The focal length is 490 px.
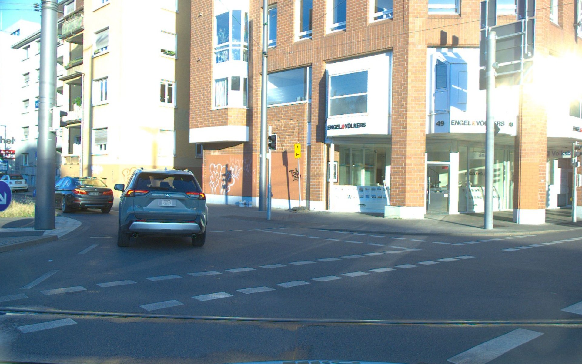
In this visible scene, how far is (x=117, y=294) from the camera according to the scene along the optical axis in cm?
615

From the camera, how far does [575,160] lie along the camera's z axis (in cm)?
2089

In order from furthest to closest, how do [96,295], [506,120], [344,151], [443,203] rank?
[344,151], [443,203], [506,120], [96,295]

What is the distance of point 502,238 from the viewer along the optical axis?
13.8 meters

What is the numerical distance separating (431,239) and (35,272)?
31.9 ft

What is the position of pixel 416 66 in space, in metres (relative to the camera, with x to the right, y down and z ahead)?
(4.70, -4.17, 19.11)

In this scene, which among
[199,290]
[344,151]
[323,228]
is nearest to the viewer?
[199,290]

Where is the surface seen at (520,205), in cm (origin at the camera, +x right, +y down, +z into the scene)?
(877, 98, 1914)

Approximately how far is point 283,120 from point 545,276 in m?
17.2

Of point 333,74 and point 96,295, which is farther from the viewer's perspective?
point 333,74

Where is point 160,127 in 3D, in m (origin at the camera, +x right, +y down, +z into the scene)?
(-9.56, -3.44, 34.63)

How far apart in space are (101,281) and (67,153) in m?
35.9

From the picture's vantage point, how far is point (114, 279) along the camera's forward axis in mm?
7029

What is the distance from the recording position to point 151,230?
9.59 m

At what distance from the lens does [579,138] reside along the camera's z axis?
68.7ft

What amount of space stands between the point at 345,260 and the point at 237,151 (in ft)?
58.5

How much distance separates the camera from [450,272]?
322 inches

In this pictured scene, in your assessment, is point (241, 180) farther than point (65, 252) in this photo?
Yes

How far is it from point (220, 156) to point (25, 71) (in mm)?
37737

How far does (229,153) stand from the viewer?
2689 cm

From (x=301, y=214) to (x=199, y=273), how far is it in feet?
42.8

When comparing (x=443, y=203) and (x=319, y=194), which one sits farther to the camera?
(x=443, y=203)

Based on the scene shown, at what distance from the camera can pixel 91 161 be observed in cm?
3582
